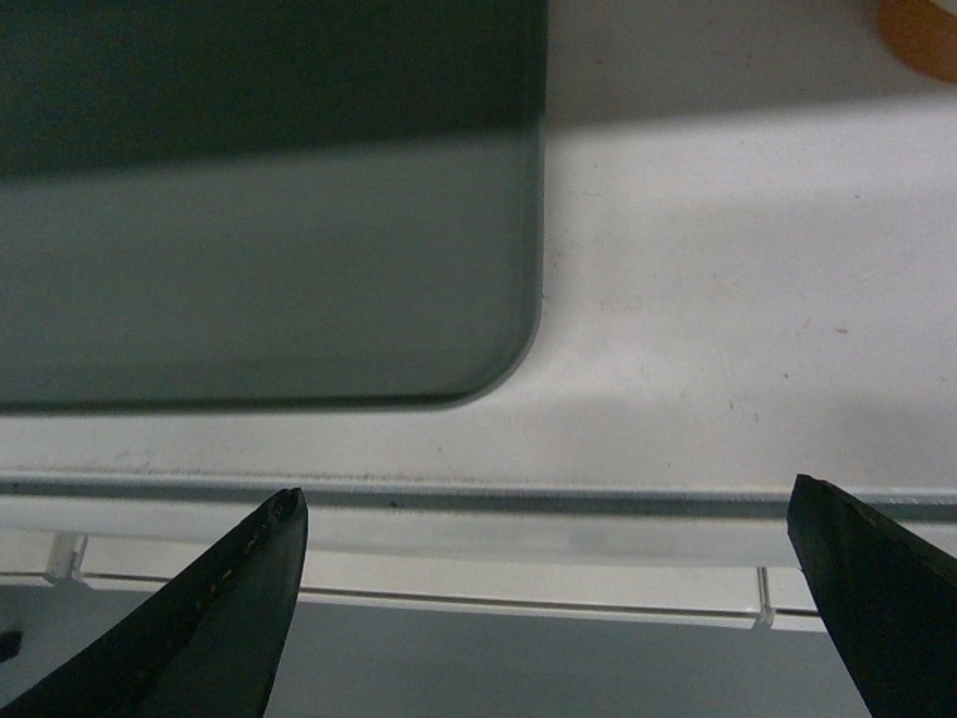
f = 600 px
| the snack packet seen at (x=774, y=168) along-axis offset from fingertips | No snack packet visible |
